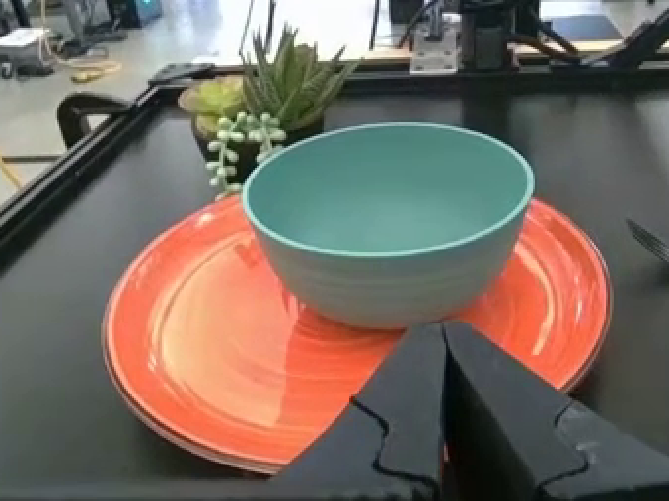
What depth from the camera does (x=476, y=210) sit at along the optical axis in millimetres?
361

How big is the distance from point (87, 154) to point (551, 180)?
1.328 ft

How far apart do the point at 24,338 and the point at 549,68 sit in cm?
54.3

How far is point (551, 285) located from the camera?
1.128ft

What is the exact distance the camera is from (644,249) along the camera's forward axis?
0.391 metres

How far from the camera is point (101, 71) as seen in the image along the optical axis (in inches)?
144.70

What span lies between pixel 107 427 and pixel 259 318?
0.303ft

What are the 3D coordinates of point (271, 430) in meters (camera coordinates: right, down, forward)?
(-0.027, 0.079, 0.284)

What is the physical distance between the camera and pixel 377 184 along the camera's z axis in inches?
15.49

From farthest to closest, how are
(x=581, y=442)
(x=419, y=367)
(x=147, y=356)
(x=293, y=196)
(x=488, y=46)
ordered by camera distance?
(x=488, y=46)
(x=293, y=196)
(x=147, y=356)
(x=419, y=367)
(x=581, y=442)

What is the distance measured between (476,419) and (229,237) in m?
0.352

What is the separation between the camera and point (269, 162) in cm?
36.3

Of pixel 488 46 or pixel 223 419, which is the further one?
pixel 488 46

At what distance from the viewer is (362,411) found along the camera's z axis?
72mm

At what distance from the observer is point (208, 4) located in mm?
4911

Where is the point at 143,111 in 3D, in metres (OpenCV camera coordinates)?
(-0.198, -0.146, 0.683)

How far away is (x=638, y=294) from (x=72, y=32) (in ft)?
14.477

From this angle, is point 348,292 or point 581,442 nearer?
point 581,442

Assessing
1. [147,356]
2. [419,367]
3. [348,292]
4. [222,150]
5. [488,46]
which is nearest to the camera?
[419,367]

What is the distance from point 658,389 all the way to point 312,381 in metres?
0.167

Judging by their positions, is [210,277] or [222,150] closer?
[210,277]

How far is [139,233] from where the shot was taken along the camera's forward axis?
0.481 meters

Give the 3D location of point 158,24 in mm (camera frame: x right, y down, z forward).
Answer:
(-1217, -1580, 4541)
